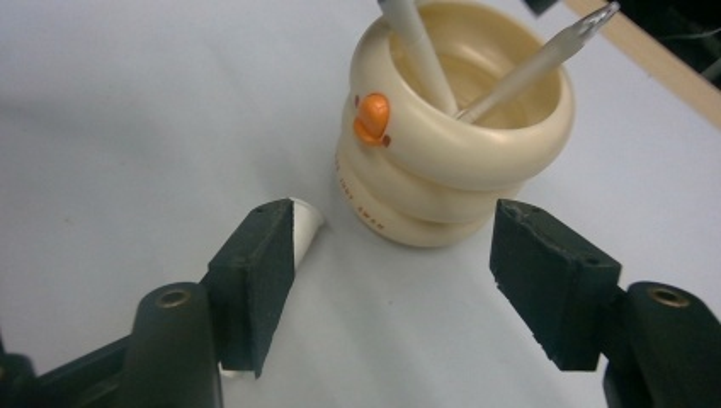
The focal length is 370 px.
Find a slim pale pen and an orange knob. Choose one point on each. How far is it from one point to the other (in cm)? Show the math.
Slim pale pen: pixel (568, 39), depth ≈ 15.2 cm
Orange knob: pixel (374, 106), depth ≈ 14.4 cm
Difference across the image ≈ 8.6 cm
Depth difference = 15.2 - 14.4 = 0.8 cm
Straight-line distance = √(difference across the image² + depth difference²) = √(8.6² + 0.8²) = 8.6 cm
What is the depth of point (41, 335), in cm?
16.9
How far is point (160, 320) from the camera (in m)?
0.06
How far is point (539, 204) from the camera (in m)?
0.25
